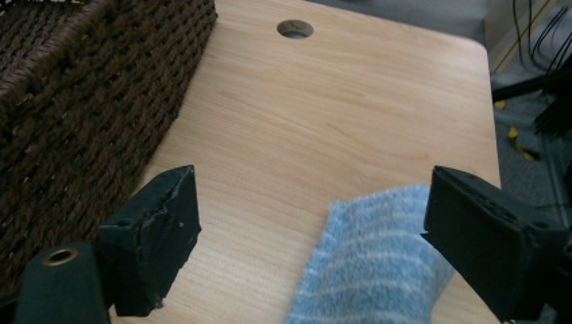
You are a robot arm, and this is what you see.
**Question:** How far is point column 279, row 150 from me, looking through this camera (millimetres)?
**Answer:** 265

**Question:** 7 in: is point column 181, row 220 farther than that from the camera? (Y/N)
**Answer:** N.

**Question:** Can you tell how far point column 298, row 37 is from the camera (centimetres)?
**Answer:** 38.5

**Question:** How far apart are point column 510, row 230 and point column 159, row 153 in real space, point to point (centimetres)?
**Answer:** 25.1

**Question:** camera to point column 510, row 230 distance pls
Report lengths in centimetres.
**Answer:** 6.1

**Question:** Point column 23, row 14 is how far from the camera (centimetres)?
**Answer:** 35.5

